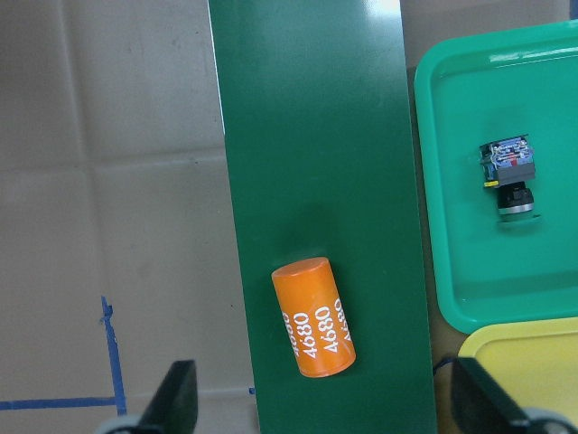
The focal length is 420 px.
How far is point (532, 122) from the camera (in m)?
0.385
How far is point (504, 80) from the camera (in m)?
0.383
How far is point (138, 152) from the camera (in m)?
0.414
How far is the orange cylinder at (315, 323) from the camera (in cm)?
31.3
